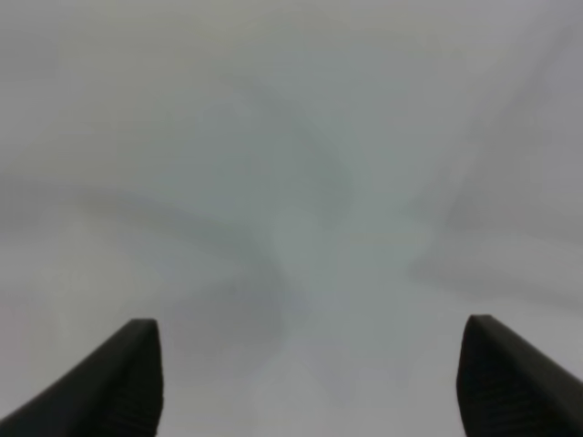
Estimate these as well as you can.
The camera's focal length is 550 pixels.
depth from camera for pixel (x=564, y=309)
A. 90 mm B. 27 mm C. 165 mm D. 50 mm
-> C
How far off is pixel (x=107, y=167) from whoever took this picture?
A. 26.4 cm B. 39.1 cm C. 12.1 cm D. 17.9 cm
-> D
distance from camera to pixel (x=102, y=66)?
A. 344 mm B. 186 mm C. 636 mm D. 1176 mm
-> B
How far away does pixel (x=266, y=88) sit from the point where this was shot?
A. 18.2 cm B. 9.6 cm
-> A
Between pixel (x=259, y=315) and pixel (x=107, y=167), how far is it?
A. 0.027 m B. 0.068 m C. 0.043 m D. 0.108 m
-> B
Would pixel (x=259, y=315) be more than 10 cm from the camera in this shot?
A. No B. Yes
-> B
